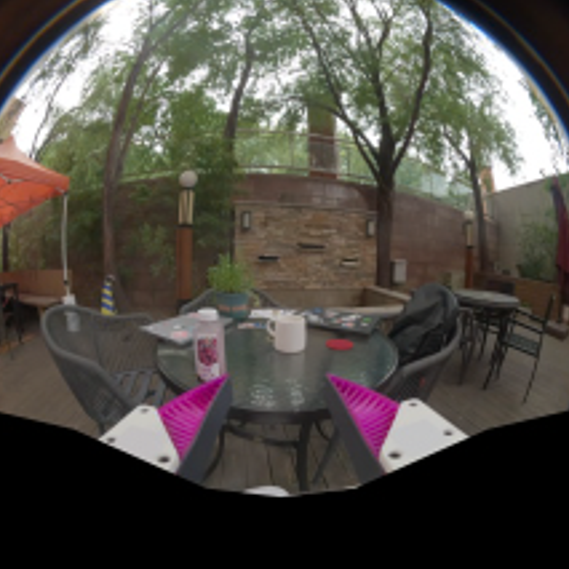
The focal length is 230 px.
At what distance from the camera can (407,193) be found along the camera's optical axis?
3.931 metres

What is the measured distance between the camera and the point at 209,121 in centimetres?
284.2

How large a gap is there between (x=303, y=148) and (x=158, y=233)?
2840mm

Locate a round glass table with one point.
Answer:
(281, 377)

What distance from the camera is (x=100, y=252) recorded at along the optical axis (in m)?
2.767

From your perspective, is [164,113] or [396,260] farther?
[396,260]

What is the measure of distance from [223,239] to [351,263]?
224.5 cm

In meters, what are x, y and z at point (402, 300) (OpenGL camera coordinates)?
(1.677, -0.228, -3.031)

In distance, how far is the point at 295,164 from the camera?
3709 millimetres

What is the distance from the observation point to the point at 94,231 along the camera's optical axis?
268.1 cm

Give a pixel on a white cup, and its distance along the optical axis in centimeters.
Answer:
[289, 332], 64.1 centimeters

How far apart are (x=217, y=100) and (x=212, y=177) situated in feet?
4.799

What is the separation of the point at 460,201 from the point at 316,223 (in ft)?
12.628

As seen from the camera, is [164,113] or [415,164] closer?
[164,113]

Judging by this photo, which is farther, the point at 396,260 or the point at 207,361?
the point at 396,260

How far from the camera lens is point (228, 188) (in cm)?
321.4

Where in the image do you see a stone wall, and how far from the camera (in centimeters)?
(303,241), 390.0 centimeters

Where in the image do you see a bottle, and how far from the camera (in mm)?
[209,348], 445 mm

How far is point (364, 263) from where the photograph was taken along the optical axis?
4.101 metres

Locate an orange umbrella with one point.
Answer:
(14, 185)

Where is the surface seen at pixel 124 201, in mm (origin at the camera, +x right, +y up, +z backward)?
(-2459, 1275, -2783)

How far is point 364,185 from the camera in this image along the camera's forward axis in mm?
3933
